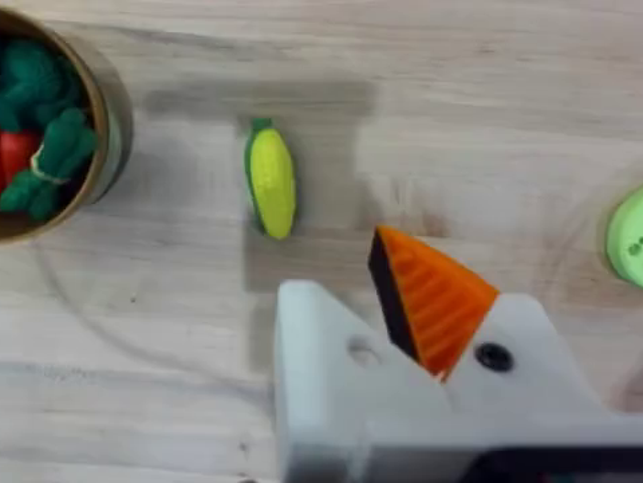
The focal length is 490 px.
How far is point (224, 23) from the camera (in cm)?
38.9
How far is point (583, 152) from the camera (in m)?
0.399
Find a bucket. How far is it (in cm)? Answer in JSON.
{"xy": [103, 128], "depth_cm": 30.2}
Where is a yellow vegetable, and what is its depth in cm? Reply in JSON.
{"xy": [272, 180], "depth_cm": 35.9}
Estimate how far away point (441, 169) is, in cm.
39.9
